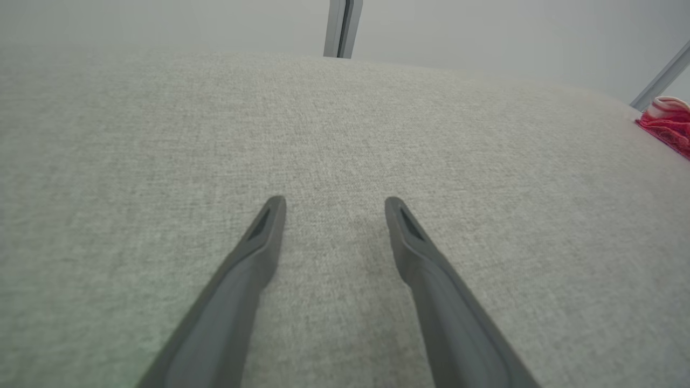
Q1. Quick one: depth of the spot at pixel (626, 342) in inches? No need to be exact.
A1. Around 4 inches

Q2. Quick one: depth of the grey post seen at (342, 27) in inches? No need to be exact.
A2. Around 21 inches

Q3. Quick one: depth of the spot at pixel (127, 60) in inches? No need to be exact.
A3. Around 7 inches

Q4. Quick one: depth of the spot at pixel (596, 188) in inches? No need to be exact.
A4. Around 6 inches

Q5. Quick one: depth of the spot at pixel (246, 200) in inches? No need to be exact.
A5. Around 4 inches

Q6. Quick one: depth of the spot at pixel (140, 138) in inches? No need to be exact.
A6. Around 5 inches

